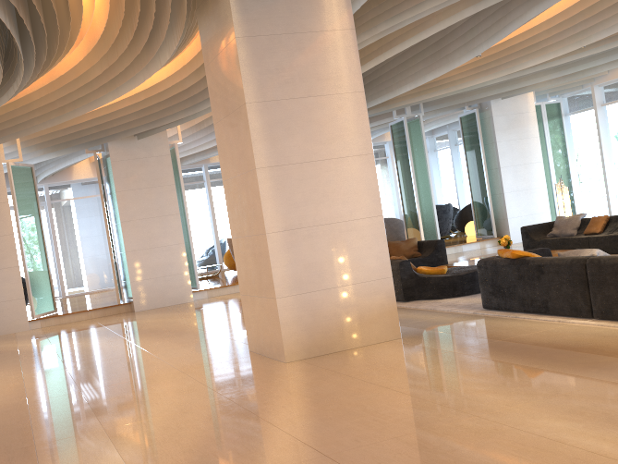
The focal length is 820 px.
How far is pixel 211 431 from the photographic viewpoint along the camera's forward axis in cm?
552

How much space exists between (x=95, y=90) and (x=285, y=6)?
5.13m

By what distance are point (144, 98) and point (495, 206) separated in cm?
988

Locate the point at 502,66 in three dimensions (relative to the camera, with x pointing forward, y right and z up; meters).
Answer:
(15.72, 3.68, 3.15)

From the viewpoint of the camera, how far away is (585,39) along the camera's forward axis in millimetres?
13872

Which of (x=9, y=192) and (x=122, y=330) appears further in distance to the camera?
(x=9, y=192)

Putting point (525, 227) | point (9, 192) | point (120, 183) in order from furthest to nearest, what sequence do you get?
point (9, 192) → point (120, 183) → point (525, 227)

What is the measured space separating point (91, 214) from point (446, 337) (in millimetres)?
17973

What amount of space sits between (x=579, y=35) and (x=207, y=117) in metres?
7.77

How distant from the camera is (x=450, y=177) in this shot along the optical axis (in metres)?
27.3

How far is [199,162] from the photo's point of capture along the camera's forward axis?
2469 centimetres

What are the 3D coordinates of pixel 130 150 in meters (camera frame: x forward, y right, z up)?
(16.88, -3.68, 1.69)

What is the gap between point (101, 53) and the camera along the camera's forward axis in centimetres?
1068

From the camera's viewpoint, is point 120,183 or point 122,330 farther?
point 120,183

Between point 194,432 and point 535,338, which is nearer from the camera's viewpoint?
point 194,432

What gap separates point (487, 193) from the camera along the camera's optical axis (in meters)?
20.2

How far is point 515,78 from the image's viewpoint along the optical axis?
59.0 feet

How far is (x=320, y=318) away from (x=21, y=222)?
412 inches

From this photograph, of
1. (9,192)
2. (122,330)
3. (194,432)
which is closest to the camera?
(194,432)

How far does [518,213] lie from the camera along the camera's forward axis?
66.0 feet

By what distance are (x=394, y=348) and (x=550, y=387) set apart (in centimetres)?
247

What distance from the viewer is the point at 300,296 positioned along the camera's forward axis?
7881 mm

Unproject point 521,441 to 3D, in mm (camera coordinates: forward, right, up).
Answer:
(4287, 1110, -1095)
